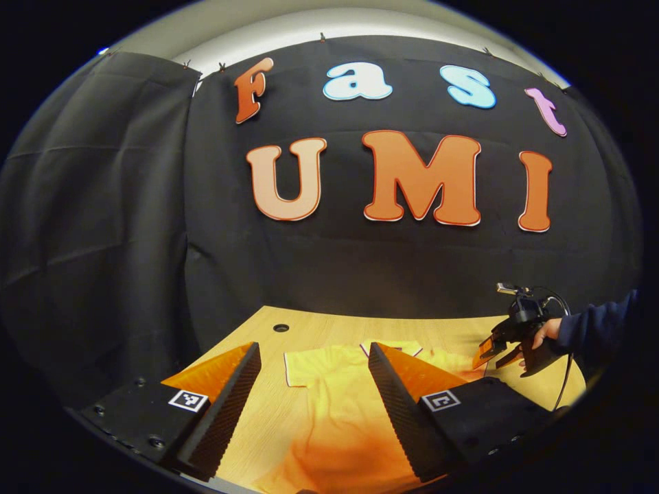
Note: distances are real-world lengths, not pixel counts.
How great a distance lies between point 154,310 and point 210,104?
105.0 cm

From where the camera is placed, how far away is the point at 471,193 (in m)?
0.551

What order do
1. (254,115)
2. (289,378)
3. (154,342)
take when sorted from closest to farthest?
(289,378) → (154,342) → (254,115)

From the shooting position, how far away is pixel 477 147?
0.513m

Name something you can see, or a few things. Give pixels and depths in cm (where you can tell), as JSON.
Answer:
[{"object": "wooden table", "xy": [259, 412], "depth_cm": 31.0}, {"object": "dark sleeve", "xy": [596, 326]}, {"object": "orange shirt", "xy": [342, 412], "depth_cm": 32.5}]

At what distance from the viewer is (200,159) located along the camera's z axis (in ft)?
2.370

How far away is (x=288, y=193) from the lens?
710 mm

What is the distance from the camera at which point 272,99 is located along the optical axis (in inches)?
26.12

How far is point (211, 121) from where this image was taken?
0.718m

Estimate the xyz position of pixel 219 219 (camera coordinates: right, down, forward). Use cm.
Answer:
(-42.1, -12.1, 76.2)

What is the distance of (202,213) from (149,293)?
1.345 feet

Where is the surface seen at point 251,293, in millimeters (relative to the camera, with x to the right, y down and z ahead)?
(-317, 219, 838)

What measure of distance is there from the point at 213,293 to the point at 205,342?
0.269 metres

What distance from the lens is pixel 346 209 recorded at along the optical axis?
0.677m

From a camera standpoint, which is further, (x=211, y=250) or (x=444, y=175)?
(x=211, y=250)

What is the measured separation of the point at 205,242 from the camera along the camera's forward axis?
76.4 centimetres

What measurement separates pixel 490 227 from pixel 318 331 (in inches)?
27.16

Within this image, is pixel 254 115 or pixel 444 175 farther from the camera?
pixel 254 115
